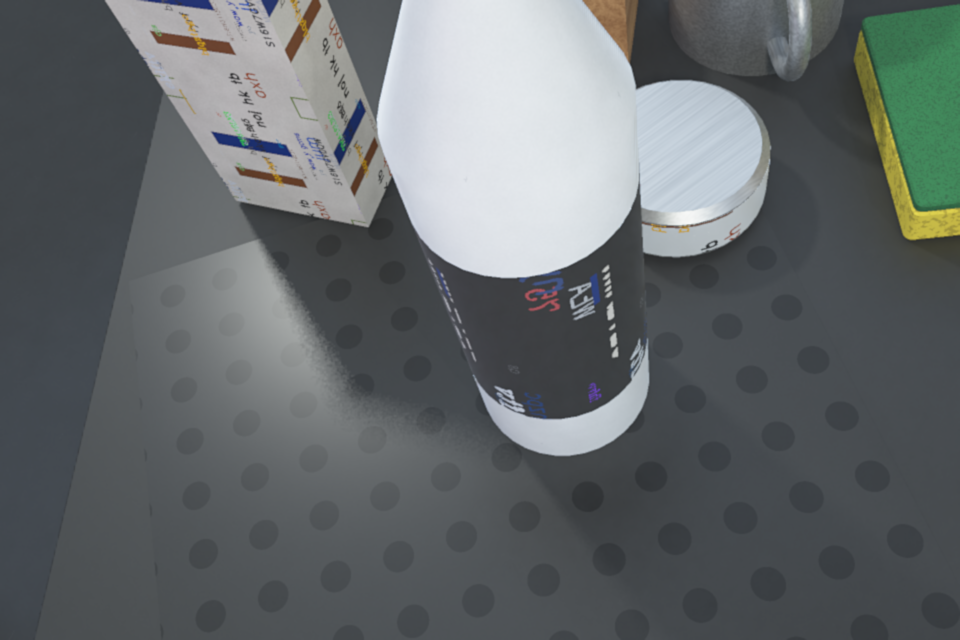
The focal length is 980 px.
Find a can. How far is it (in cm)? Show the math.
Location: (698, 166)
Edges: (700, 82), (708, 251)
Size in pixels = √((708 - 700)² + (251 - 82)²) = 169 px
True size ≈ 8.3 cm
Distance from the camera = focal length · true size / size in pixels = 980 · 8.3 / 169 = 48.1 cm
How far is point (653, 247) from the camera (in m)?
0.458
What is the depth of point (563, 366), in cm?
35.2
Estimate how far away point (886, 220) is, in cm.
45.8
